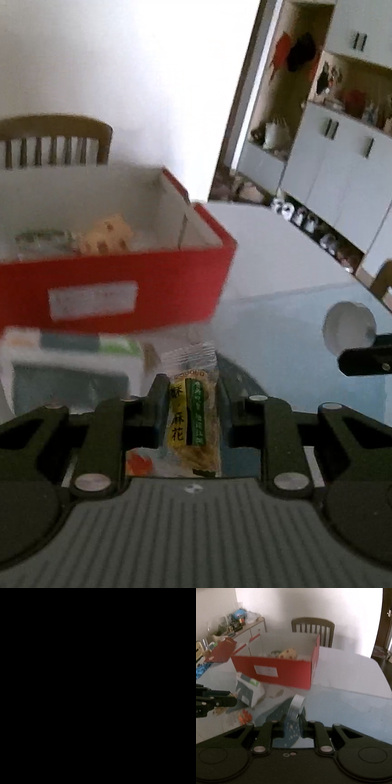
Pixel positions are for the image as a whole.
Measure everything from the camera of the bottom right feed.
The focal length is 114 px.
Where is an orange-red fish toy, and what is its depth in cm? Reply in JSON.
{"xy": [245, 717], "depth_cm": 27.9}
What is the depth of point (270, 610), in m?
1.034
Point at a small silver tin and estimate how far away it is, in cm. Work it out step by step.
Location: (296, 707)
Opposite edges: (291, 719), (300, 695)
Apparent span = √((300 - 291)² + (719 - 695)²) = 26 px
Physical span ≈ 3.2 cm
Distance = focal length × physical span / apparent span = 114 × 3.2 / 26 = 14.0 cm
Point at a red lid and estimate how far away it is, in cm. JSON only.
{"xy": [221, 649], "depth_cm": 55.4}
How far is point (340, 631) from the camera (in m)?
1.023
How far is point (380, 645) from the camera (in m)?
2.126
